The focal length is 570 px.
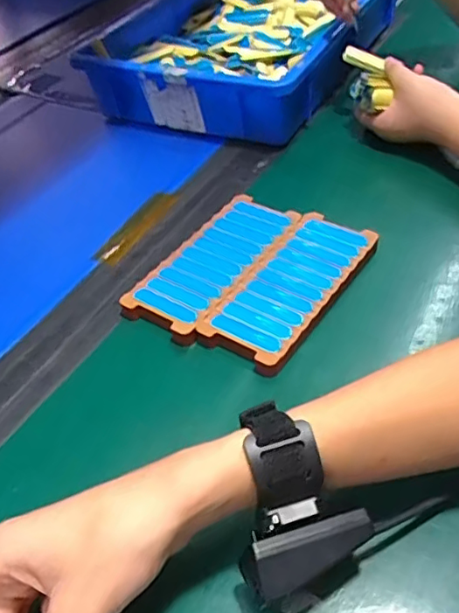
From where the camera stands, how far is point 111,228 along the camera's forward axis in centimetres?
68.6

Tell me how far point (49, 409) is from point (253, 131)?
0.37 meters

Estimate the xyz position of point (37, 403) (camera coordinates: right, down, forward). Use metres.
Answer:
(-0.141, 0.072, 0.419)

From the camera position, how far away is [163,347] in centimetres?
45.0

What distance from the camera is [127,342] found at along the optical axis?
457mm

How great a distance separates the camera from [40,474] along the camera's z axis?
0.38m

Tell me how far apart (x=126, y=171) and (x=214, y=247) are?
0.24 meters

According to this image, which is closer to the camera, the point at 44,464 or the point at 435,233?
the point at 44,464

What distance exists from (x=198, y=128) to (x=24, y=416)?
1.312ft

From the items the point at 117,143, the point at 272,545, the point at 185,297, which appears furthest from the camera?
the point at 117,143

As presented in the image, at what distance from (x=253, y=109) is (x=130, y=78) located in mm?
156

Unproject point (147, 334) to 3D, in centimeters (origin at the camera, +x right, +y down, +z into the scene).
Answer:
(-6.6, 2.3, 45.8)

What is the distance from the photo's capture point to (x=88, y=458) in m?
0.39

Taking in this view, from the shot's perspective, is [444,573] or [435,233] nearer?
[444,573]

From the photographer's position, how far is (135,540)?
0.846 ft

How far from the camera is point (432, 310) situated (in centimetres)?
44.8

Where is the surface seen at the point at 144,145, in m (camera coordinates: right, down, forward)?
(-0.100, -0.189, 0.692)

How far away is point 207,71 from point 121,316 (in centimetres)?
30.7

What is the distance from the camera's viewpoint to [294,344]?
16.57 inches

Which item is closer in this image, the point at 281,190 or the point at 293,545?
the point at 293,545

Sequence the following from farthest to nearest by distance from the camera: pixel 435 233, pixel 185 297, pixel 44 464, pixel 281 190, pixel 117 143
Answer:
pixel 117 143 → pixel 281 190 → pixel 435 233 → pixel 185 297 → pixel 44 464

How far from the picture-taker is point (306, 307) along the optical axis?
44.3 cm
